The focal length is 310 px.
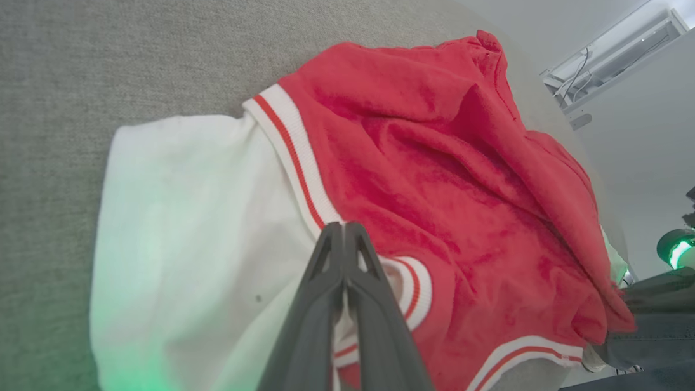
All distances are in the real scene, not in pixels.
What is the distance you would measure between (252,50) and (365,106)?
0.199 feet

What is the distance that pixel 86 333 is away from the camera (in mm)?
85

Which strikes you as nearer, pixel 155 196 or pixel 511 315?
pixel 155 196

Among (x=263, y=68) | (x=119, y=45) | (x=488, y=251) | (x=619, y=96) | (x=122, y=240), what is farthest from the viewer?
(x=619, y=96)

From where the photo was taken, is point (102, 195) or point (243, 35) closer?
point (102, 195)

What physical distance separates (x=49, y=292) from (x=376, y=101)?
14.3 cm

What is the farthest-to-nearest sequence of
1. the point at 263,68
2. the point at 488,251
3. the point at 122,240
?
the point at 488,251
the point at 263,68
the point at 122,240

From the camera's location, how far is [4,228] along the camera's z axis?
81mm

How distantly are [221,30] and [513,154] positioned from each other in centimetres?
18.5

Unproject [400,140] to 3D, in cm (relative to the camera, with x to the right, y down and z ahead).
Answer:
(3.0, -3.1, 17.6)

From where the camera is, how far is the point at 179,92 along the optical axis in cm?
11.8

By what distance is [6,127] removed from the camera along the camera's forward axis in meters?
0.087

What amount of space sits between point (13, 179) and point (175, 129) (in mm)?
45

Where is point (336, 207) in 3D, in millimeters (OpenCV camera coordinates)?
(-5, 5, 132)

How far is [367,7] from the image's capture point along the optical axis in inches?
8.54

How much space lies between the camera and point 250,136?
0.119 metres

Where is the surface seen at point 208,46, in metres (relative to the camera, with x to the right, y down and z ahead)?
(-0.061, -0.065, 0.133)

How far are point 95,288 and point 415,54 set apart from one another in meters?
0.199

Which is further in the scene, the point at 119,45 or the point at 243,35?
the point at 243,35

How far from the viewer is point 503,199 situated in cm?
21.5

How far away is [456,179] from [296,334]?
162mm

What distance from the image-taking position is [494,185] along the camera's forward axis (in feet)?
0.678

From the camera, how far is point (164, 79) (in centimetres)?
11.7
